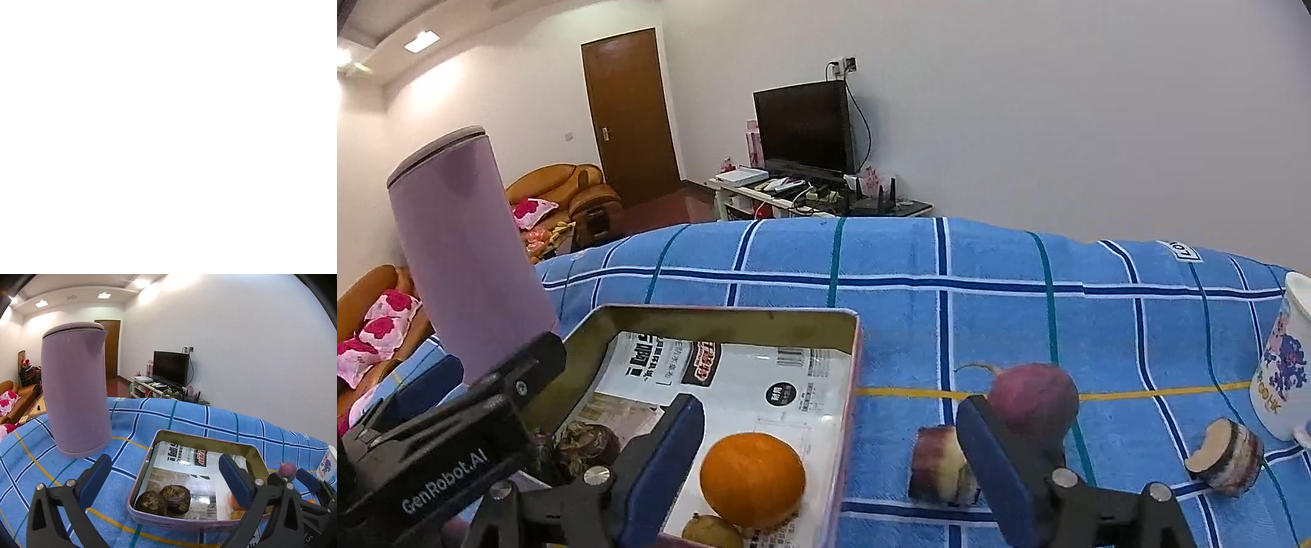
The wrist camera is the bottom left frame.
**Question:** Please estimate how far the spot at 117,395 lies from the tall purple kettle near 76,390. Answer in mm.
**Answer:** 2746 millimetres

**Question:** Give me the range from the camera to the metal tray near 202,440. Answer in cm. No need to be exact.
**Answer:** 22 centimetres

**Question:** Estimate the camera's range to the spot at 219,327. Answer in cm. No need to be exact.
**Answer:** 114 centimetres

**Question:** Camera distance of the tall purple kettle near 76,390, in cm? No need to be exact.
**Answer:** 16 centimetres

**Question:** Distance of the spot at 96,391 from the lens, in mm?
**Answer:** 193 millimetres

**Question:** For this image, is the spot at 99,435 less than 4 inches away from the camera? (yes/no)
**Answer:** no

